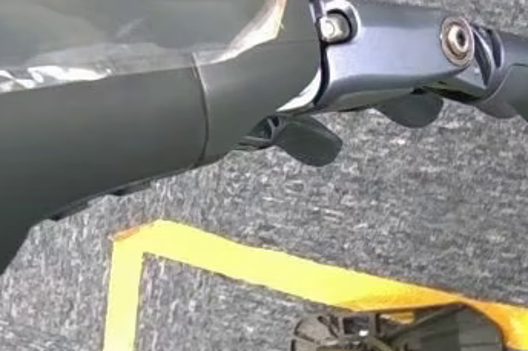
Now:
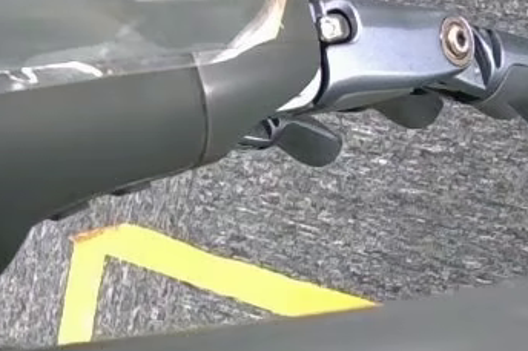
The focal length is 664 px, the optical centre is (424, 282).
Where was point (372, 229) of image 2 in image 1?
[394, 209]
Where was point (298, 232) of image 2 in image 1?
[323, 217]
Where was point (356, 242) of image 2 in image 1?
[380, 224]
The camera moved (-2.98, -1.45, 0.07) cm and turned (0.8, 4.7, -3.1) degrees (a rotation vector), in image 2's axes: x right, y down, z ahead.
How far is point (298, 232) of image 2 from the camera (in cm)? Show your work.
Same point in image 1: (323, 217)
Lens distortion: small
Corrected for the turn = (323, 217) rotated by (-0.8, -4.7, 3.1) degrees = (270, 218)
Parallax in x = 270 - 298 = -28 px
Pixels from centre = 270 - 424 = -154 px
Depth = (focal length * move right - pixels from centre * move ahead) / parallax = (664 * (-2.98) - (-154) * 0.07) / (-28) = (-1978.72 - (-10.78)) / (-28) = -1967.94 / (-28) = 70.3 cm
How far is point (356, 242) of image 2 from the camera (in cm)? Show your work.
Same point in image 1: (380, 224)
Lens distortion: small
Corrected for the turn = (380, 224) rotated by (-0.8, -4.7, 3.1) degrees = (328, 229)
Parallax in x = 328 - 356 = -28 px
Pixels from centre = 328 - 424 = -96 px
Depth = (focal length * move right - pixels from centre * move ahead) / parallax = (664 * (-2.98) - (-96) * 0.07) / (-28) = (-1978.72 - (-6.72)) / (-28) = -1972 / (-28) = 70.4 cm
